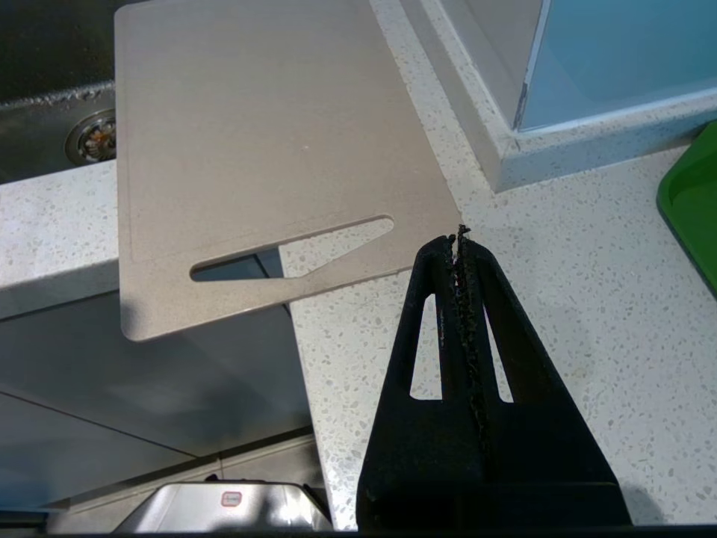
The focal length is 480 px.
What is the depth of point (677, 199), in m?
0.359
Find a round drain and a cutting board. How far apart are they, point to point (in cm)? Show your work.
Round drain: pixel (92, 139), depth ≈ 69.9 cm
Cutting board: pixel (275, 154), depth ≈ 38.4 cm
Gap across the image ≈ 36.7 cm
Depth gap = 69.9 − 38.4 = 31.5 cm
Total distance = √(gap across the image² + depth gap²) = √(36.7² + 31.5²) = 48.4 cm
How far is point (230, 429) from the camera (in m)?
0.825
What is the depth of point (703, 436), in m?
0.284
